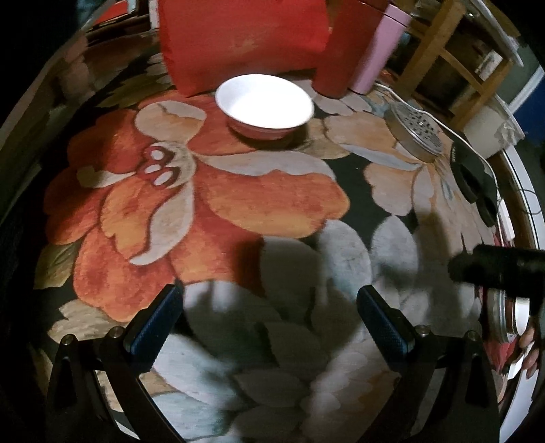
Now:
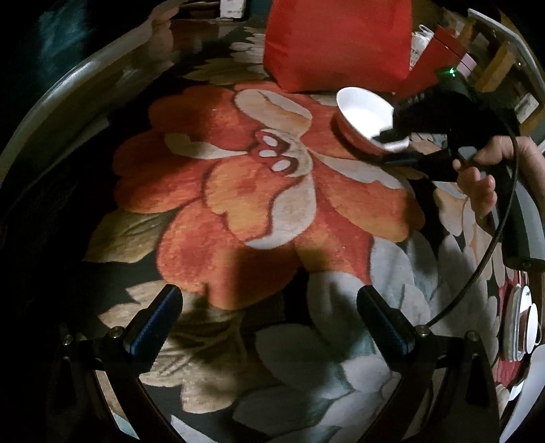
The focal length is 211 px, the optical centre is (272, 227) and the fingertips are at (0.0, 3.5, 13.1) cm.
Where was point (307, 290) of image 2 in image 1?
[184, 302]
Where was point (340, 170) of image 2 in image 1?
[228, 168]
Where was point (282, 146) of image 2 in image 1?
[167, 157]
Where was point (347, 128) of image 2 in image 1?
[232, 121]
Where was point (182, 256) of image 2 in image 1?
[87, 277]
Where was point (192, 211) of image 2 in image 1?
[92, 237]
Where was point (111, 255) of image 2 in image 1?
[47, 282]
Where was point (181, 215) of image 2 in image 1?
[85, 242]
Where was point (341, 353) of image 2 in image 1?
[230, 366]
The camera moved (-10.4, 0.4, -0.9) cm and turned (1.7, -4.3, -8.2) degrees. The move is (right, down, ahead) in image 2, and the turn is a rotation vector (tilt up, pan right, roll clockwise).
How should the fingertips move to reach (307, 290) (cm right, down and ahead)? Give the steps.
Match in image 1: (184, 302)
Lens distortion: too large to triangulate
Depth ≈ 17.7 cm
Right of the camera ≈ 3.1 cm
Down from the camera ≈ 5.5 cm
From the fingertips = (right, down, depth) − fingertips = (3.1, 5.5, 17.7) − (0.0, 3.5, 13.1) = (3.1, 2.0, 4.6) cm
Between the fingers? no
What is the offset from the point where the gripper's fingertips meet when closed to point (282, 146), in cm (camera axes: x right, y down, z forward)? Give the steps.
Match in image 1: (167, 157)
Lens distortion: too large to triangulate
Depth ≈ 23.0 cm
Right of the camera ≈ 1.2 cm
Down from the camera ≈ -9.3 cm
From the fingertips = (right, down, depth) − fingertips = (1.2, -9.3, 23.0) − (0.0, 3.5, 13.1) = (1.2, -12.8, 9.9) cm
Between the fingers? no
